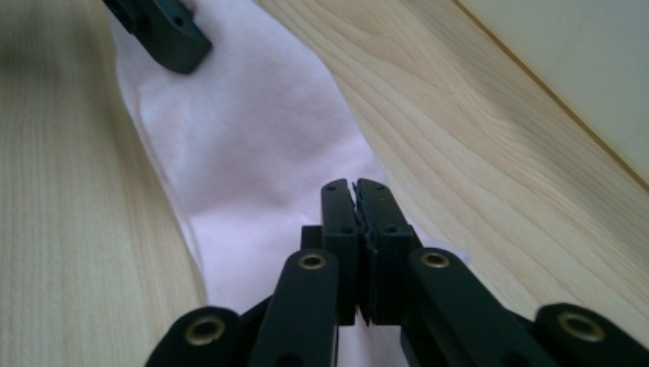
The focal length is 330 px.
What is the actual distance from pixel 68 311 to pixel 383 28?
0.234 m

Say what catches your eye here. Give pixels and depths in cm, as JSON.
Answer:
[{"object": "sock", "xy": [253, 138], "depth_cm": 11.3}]

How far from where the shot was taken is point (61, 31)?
209 millimetres

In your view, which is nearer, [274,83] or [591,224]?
[274,83]

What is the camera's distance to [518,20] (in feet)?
0.678

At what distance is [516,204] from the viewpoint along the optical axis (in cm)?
15.6

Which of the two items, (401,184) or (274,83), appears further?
(401,184)

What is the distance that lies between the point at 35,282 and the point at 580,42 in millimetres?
272

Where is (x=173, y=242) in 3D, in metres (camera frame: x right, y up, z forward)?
(-0.061, -0.024, 0.135)

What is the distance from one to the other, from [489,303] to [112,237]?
0.139 m

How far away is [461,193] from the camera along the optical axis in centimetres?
15.8

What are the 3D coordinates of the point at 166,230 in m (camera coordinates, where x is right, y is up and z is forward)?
(-0.065, -0.019, 0.138)

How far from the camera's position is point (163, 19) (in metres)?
0.115

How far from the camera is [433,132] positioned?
179 millimetres

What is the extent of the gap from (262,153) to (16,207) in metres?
0.114

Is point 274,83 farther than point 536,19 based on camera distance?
No

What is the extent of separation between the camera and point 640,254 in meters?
0.145

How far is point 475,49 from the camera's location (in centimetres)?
22.5
